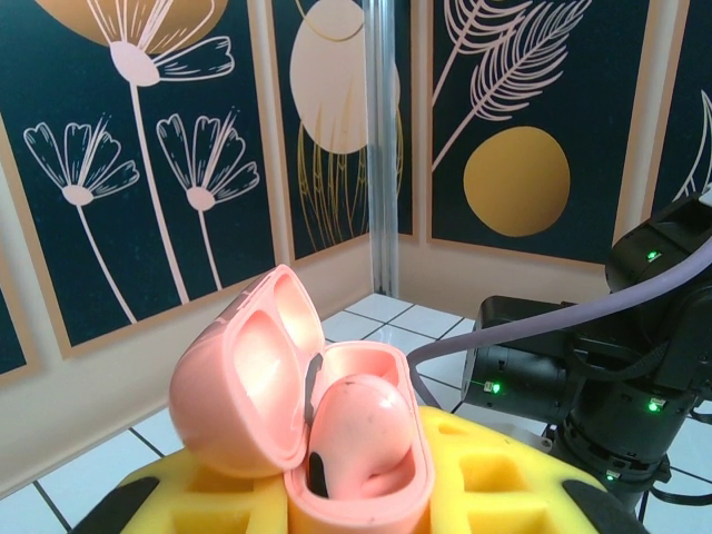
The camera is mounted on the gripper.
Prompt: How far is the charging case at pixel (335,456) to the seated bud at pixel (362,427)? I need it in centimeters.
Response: 0.6 cm

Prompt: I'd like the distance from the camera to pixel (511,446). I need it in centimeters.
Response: 7.1 cm

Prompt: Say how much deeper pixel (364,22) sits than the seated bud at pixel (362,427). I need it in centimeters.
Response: 70.7 cm

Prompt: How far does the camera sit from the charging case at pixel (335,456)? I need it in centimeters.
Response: 6.5 cm

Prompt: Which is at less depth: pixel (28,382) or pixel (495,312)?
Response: pixel (495,312)

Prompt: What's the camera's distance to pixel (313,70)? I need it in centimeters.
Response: 70.1 cm

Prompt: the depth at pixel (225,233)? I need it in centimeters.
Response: 62.8 cm

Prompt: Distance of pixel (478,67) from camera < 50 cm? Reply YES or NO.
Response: NO

